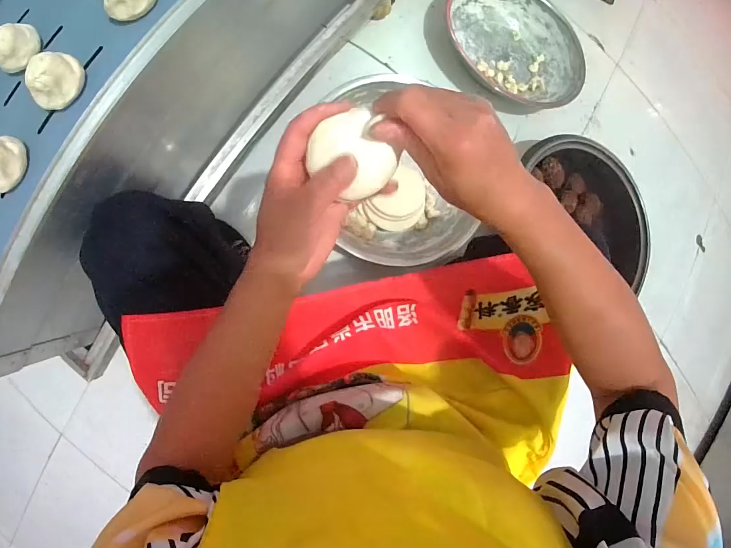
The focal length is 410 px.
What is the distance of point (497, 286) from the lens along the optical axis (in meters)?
0.52

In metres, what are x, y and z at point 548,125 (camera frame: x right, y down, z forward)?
(0.482, -0.384, 0.931)

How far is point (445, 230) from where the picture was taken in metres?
0.85

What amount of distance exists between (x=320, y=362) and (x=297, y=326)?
7.1 centimetres

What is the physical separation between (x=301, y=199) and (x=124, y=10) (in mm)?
331

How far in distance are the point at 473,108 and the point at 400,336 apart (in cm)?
33.5

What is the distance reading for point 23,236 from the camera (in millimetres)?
303

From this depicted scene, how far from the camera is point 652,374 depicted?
0.27 m

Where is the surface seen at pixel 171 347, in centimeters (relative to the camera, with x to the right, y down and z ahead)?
(-19.1, 7.3, 36.5)

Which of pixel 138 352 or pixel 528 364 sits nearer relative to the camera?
pixel 138 352

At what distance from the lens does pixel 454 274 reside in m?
0.53

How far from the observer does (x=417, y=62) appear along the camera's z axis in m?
0.87

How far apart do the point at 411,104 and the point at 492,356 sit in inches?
13.60

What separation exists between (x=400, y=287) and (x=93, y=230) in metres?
0.38

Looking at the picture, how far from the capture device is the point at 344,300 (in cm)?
54.7

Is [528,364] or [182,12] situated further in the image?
[528,364]

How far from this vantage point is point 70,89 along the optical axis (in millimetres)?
322

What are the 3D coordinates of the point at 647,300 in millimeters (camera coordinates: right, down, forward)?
(873, 66, 1028)

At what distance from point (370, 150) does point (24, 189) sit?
0.41 metres

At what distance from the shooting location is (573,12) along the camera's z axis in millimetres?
984
